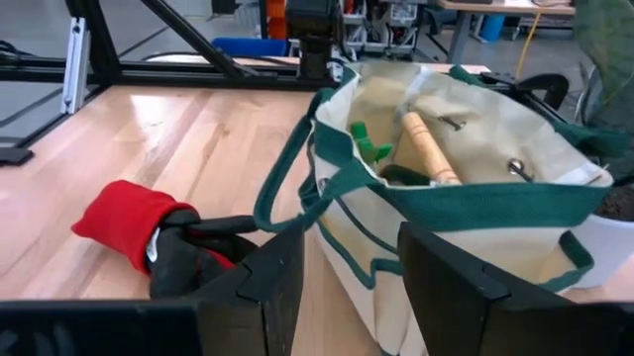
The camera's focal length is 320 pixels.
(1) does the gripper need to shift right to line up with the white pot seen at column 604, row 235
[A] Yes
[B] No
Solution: [A] Yes
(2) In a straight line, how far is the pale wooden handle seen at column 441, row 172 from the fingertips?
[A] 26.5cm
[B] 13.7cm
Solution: [B] 13.7cm
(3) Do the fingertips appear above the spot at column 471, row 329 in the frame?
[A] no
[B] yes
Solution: [B] yes
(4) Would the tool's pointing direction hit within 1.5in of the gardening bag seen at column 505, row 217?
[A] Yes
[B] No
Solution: [B] No
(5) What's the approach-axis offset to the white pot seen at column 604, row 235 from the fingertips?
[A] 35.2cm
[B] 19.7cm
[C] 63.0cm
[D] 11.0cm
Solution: [D] 11.0cm
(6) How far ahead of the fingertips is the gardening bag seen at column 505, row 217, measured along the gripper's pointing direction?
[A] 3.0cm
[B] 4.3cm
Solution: [A] 3.0cm
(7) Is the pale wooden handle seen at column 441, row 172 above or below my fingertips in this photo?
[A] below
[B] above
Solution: [B] above
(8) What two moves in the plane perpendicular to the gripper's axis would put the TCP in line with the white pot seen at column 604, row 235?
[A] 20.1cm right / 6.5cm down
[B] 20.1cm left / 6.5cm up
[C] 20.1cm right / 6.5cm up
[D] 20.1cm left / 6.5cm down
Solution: [A] 20.1cm right / 6.5cm down
